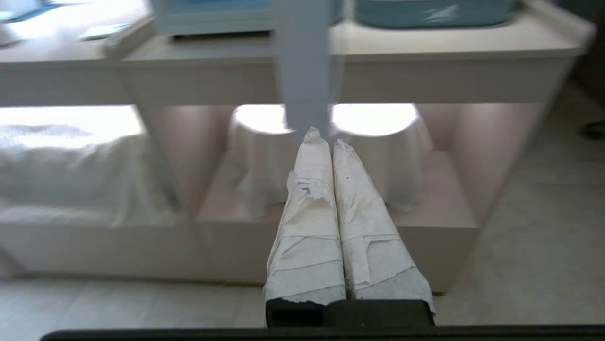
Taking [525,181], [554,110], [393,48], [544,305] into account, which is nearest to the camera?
[393,48]

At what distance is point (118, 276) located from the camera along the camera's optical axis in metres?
1.210

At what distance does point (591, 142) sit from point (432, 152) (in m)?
1.252

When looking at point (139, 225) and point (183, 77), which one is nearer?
point (183, 77)

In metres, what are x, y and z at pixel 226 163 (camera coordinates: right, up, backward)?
(-0.283, 0.024, -1.114)

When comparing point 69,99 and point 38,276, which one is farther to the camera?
point 38,276

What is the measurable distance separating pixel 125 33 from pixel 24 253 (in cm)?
103.2

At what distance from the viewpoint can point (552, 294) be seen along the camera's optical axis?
1.131 m

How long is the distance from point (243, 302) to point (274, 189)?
51.6cm

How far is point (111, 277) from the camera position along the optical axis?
1.215 meters

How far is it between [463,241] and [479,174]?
0.675 ft

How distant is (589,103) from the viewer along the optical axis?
194.0 centimetres

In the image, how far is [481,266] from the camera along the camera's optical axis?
120.5cm

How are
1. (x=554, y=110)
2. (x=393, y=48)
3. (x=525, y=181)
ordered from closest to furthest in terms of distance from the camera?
(x=393, y=48)
(x=525, y=181)
(x=554, y=110)

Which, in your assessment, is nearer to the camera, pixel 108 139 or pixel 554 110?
pixel 108 139

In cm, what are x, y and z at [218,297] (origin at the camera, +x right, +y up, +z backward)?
(-32.8, -48.4, -116.5)

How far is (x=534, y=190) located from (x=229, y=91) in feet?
5.051

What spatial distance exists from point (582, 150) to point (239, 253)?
1.854 meters

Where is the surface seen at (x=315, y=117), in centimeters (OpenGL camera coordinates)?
(1.1, 5.1, -29.7)

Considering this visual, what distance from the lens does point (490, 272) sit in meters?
1.190

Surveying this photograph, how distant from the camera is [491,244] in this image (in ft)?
4.179

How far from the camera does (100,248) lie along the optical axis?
1073 mm

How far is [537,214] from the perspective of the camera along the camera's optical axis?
136.7 centimetres
